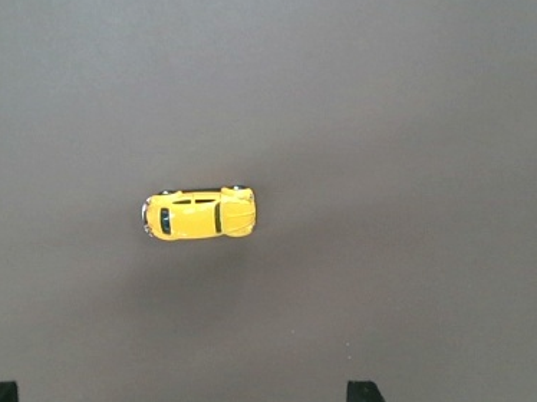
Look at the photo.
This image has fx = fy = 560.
> In the real world, how wide is the car?
4.6 centimetres
> Measure the car for me, longest side.
11.0 centimetres
